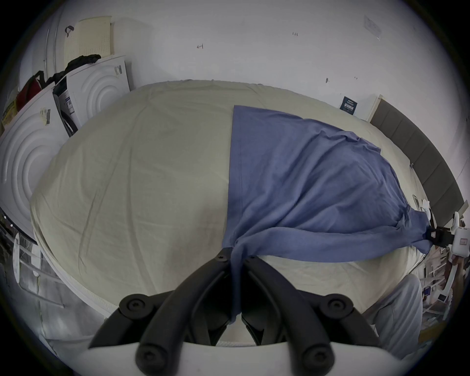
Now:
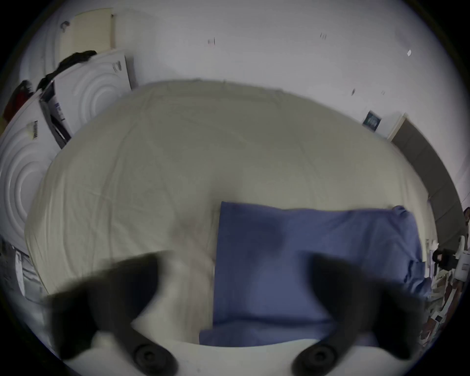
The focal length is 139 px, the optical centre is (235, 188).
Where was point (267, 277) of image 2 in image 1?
[238, 158]
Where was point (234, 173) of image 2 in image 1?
[217, 119]
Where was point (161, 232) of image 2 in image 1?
[171, 143]
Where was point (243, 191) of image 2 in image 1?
[222, 125]
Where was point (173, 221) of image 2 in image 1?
[179, 138]
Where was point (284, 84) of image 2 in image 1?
[262, 79]
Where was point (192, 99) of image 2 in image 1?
[187, 91]
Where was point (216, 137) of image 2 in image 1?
[205, 107]
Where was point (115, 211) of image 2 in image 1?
[137, 141]
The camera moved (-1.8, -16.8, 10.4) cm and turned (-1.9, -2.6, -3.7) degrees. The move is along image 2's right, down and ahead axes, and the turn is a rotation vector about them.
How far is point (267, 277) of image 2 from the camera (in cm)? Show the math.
Match in image 1: (238, 158)
Lens distortion: too large to triangulate
Estimated depth ≈ 14.1 cm
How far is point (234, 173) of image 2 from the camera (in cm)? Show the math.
Match in image 1: (217, 119)
Lens distortion: too large to triangulate
Estimated depth ≈ 22.4 cm
